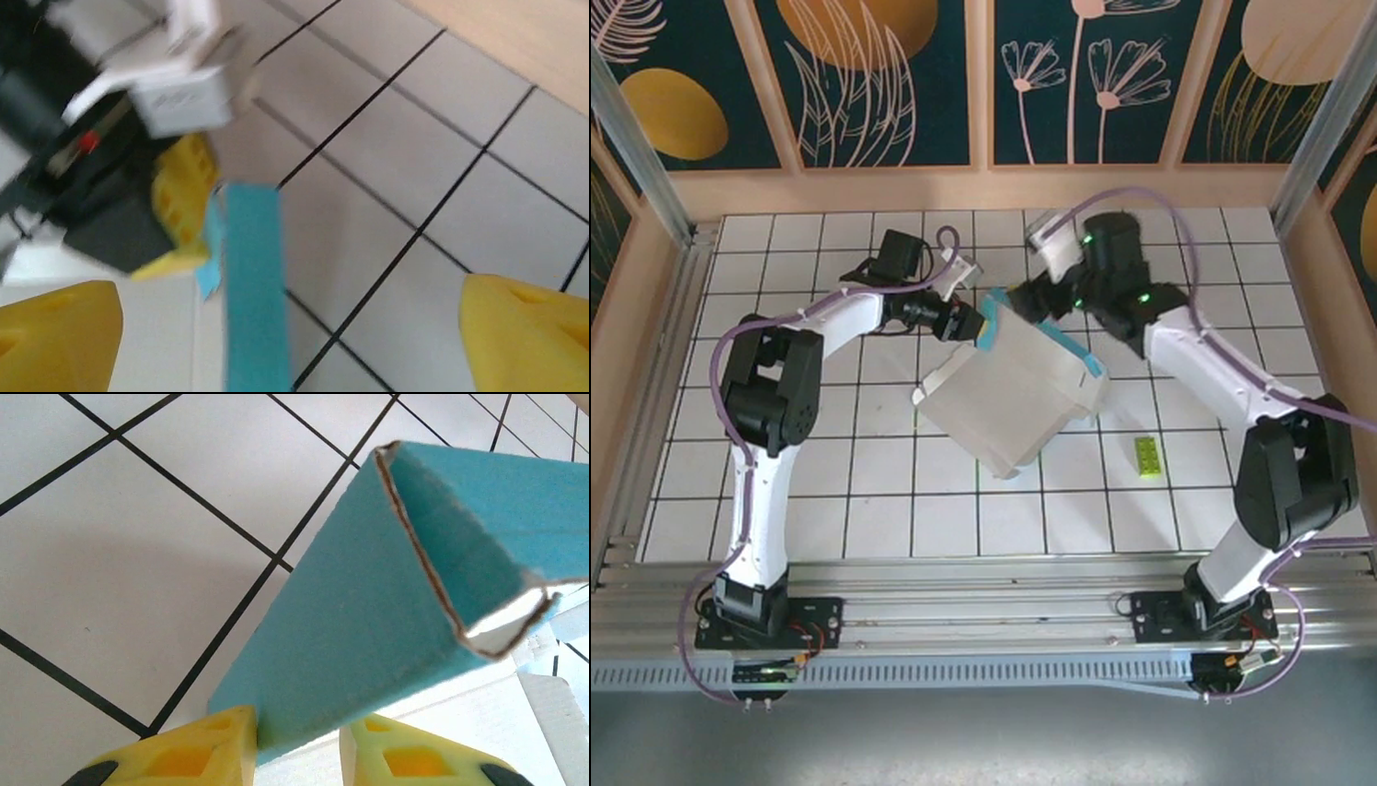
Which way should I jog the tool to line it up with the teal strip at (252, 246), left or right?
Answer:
Left.
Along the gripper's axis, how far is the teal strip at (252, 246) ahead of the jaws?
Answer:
0.08m.
